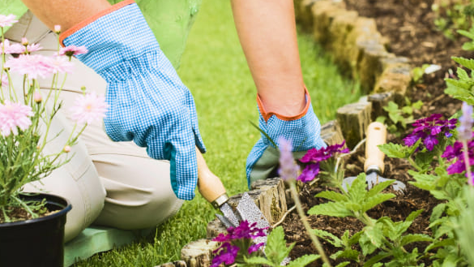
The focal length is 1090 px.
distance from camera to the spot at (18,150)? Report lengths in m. 1.21 meters
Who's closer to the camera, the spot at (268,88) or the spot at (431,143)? The spot at (431,143)
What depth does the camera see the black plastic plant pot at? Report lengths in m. 1.19 meters
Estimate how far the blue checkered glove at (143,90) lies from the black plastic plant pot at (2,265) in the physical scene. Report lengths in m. 0.25 meters
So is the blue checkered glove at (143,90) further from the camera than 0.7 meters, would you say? Yes
